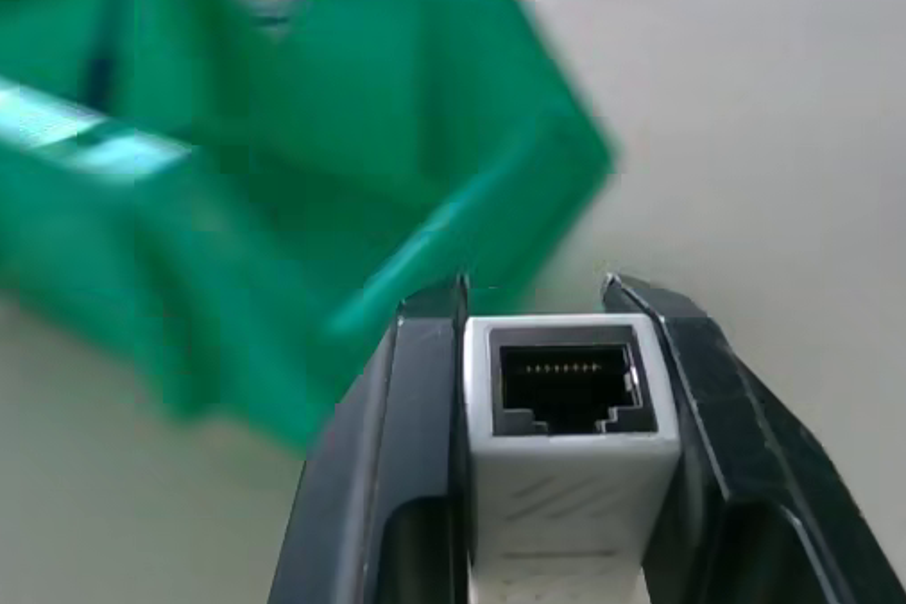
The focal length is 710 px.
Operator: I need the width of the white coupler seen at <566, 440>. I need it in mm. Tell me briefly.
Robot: The estimated width of the white coupler seen at <566, 440> is 19 mm.
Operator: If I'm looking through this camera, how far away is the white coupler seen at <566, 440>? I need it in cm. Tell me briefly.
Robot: From the viewpoint of this photo, the white coupler seen at <566, 440> is 6.4 cm away.
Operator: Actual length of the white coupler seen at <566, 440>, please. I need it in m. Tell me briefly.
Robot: The longest side of the white coupler seen at <566, 440> is approximately 0.032 m.
